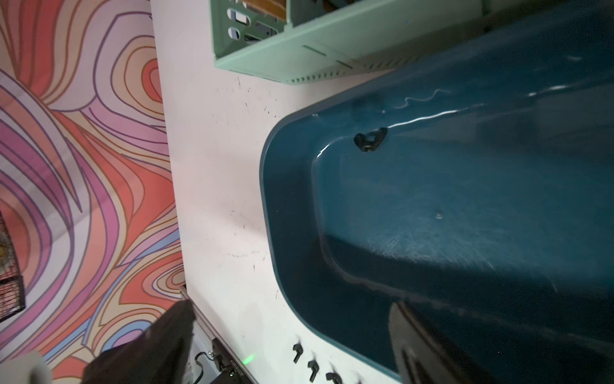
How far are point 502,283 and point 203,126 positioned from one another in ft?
1.376

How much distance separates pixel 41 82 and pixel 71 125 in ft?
0.246

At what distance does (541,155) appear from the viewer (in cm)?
12.0

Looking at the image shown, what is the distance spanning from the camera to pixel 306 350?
298 mm

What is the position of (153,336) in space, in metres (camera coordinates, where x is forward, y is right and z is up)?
(0.072, -0.048, -0.045)

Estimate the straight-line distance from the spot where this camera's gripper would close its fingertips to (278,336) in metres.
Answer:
0.294

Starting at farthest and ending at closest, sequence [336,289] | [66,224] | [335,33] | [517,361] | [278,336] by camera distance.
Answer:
[66,224]
[278,336]
[336,289]
[517,361]
[335,33]

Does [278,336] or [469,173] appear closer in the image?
[469,173]

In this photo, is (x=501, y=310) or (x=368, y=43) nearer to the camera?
(x=368, y=43)

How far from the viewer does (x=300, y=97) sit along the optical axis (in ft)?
0.754

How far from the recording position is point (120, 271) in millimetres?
532

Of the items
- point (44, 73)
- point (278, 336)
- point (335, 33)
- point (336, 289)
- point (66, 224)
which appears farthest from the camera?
point (66, 224)

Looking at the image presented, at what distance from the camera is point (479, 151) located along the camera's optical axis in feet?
0.450

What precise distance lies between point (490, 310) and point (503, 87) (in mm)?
135

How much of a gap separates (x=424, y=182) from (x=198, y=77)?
378 mm

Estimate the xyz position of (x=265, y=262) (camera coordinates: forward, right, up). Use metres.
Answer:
(0.328, -0.047, -0.101)

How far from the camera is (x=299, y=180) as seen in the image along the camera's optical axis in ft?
0.745

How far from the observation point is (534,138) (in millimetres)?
121

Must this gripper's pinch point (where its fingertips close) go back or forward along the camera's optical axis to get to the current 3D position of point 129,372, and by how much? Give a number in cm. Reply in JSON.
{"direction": "back", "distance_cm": 3.6}

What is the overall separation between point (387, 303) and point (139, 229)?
595 millimetres

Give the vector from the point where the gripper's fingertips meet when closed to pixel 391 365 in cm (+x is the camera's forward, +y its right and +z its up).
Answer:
(5.1, 6.5, -6.0)

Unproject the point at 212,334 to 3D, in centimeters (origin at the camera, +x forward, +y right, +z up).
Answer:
(51.7, -20.0, -32.0)

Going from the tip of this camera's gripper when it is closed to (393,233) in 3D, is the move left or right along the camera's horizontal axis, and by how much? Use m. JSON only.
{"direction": "right", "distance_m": 0.083}

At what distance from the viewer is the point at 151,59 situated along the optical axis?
0.502 meters

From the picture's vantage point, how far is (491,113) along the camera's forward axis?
130mm

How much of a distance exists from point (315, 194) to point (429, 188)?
0.109m

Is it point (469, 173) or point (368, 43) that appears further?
point (469, 173)
